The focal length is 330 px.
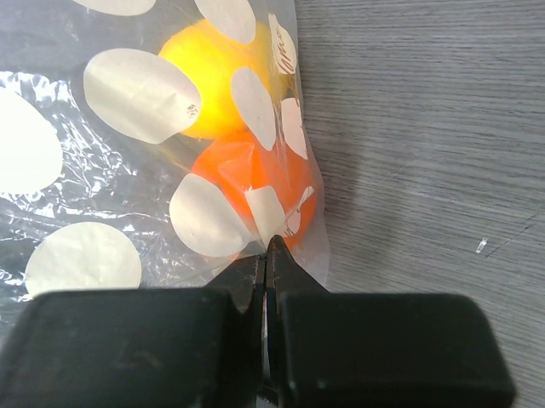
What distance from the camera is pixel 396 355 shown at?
0.102ft

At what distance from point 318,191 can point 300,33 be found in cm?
10.3

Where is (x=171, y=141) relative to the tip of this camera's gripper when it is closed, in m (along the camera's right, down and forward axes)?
(-0.044, -0.046, 0.003)

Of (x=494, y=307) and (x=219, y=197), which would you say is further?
(x=494, y=307)

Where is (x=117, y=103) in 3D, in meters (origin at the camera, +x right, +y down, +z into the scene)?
(-0.072, -0.046, 0.153)

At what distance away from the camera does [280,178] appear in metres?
0.153

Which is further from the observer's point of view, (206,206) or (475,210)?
(475,210)

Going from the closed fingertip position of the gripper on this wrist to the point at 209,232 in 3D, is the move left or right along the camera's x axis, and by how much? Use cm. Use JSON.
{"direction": "left", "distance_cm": 2.3}

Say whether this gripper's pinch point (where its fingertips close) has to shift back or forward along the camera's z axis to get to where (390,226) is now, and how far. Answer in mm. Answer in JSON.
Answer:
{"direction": "forward", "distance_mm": 39}

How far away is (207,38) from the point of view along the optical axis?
0.514ft

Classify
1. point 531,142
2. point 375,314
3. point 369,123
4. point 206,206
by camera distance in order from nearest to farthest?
point 375,314 < point 206,206 < point 531,142 < point 369,123

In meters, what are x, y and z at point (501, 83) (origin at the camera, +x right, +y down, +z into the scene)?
(0.113, -0.059, 0.163)

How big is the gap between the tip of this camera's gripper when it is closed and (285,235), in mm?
10

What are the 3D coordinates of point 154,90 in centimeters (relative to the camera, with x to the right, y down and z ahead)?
(-5.5, -5.2, 15.2)

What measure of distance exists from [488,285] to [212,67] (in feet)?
0.565

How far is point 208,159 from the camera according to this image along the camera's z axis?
0.144m

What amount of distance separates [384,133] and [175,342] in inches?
7.11

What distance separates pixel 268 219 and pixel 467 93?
0.124 meters

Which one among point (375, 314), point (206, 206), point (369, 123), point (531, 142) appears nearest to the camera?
point (375, 314)

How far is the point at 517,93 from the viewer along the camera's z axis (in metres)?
0.160

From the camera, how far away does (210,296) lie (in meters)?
0.038

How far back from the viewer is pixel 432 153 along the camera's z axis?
17.8 centimetres

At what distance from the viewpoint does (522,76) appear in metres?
0.159

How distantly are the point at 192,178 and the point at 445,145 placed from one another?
5.15 inches

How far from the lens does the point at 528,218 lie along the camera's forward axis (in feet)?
0.522

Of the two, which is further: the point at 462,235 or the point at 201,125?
the point at 462,235

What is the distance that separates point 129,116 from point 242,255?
0.089 metres
